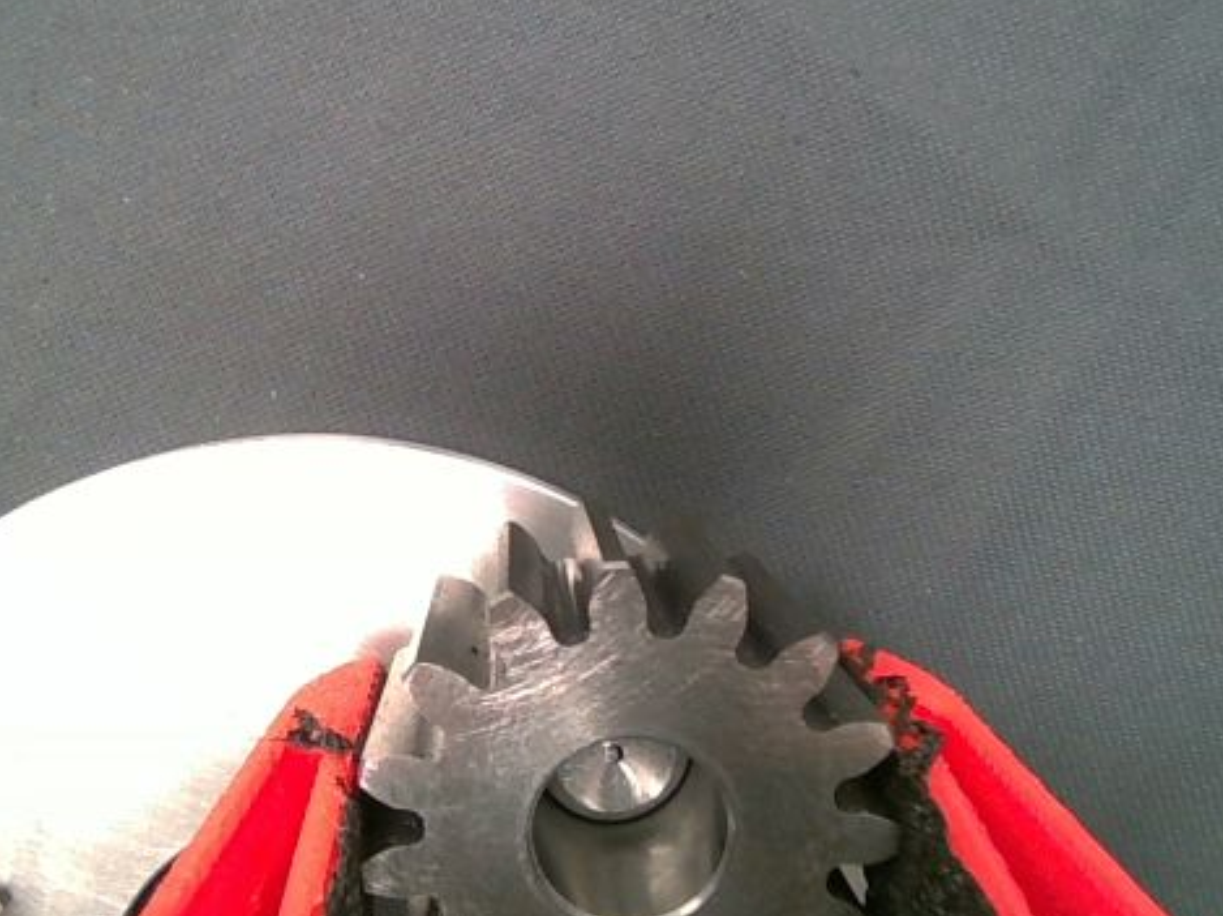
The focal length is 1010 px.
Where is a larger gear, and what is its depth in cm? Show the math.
Position in the image: (569, 823)
Edges: (366, 790), (838, 790)
Span in pixels = 838 - 366 = 472 px
Physical span: about 3.5 cm
Distance = focal length * physical span / span in pixels = 1010 * 3.5 / 472 = 7.5 cm
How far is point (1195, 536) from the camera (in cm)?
13.0
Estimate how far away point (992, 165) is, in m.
0.122
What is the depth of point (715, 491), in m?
0.124
